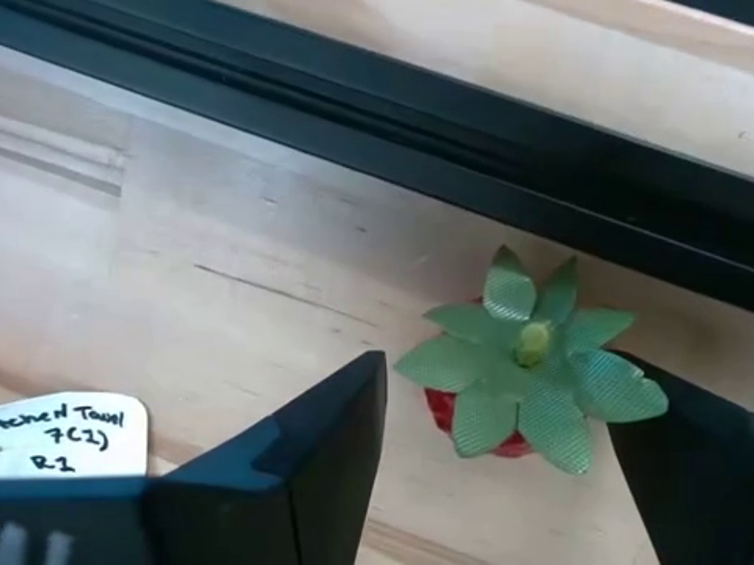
Prompt: Suppose wrapping paper unrolled sideways across the frame reached the paper label located at 49,432 first and the green leaf crown located at 522,377 second. Which edge, right or left, did it start at?
Response: left

Prompt: If the paper label located at 49,432 tows the black rail located at 570,173 behind it, which way is the pair heading in the image, left or right?
Response: left

Prompt: Which side border of the image, right or left, has more space between it and the green leaf crown located at 522,377?
Response: left

